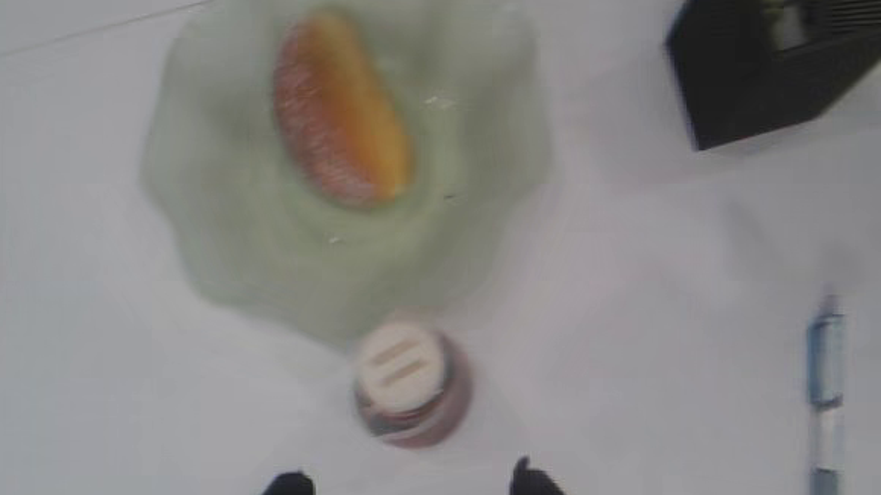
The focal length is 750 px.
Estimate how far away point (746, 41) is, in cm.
34.2
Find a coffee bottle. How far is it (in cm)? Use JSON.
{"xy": [410, 386], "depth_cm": 26.3}
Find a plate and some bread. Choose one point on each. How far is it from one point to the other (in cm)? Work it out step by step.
Plate: pixel (213, 187), depth ≈ 42.7 cm
Bread: pixel (337, 108), depth ≈ 39.2 cm
Offset across the image ≈ 8.1 cm
Depth offset = 42.7 - 39.2 = 3.5 cm
Distance = √(offset across the image² + depth offset²) = √(8.1² + 3.5²) = 8.8 cm
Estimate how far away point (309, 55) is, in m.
0.402
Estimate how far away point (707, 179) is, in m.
0.432
